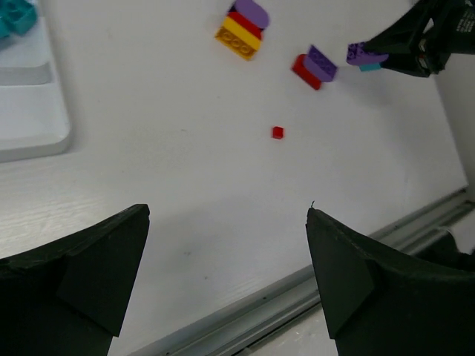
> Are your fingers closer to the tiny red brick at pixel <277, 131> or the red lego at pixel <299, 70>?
the tiny red brick
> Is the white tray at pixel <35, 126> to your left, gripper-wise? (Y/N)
Y
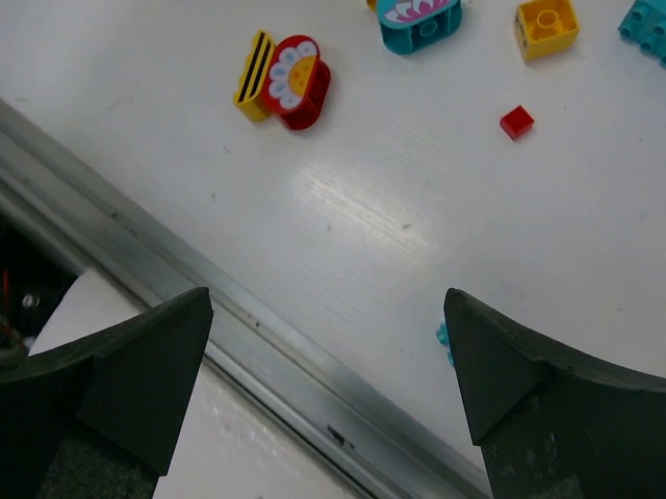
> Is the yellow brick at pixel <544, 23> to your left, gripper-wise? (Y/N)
N
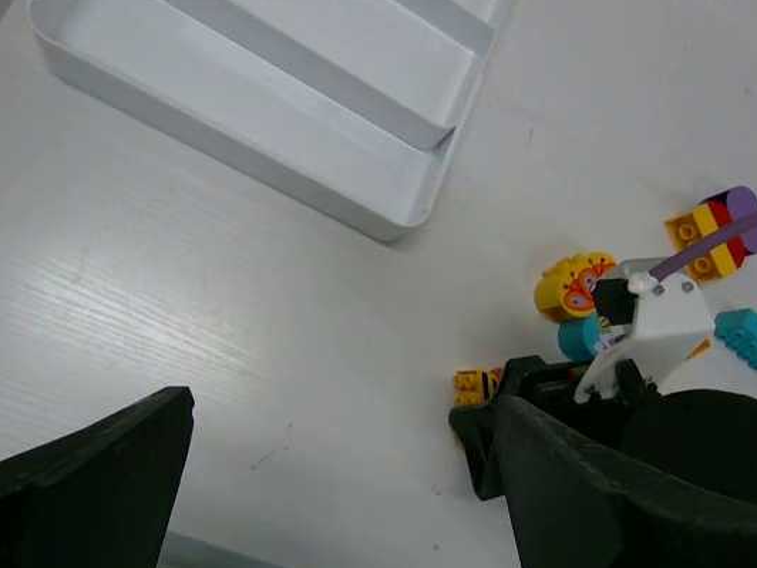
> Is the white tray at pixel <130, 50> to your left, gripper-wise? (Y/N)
Y
